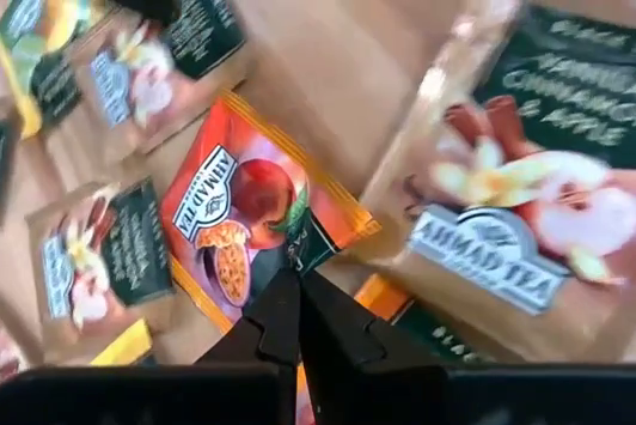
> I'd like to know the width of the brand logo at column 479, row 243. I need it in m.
The real-world width of the brand logo at column 479, row 243 is close to 0.019 m.
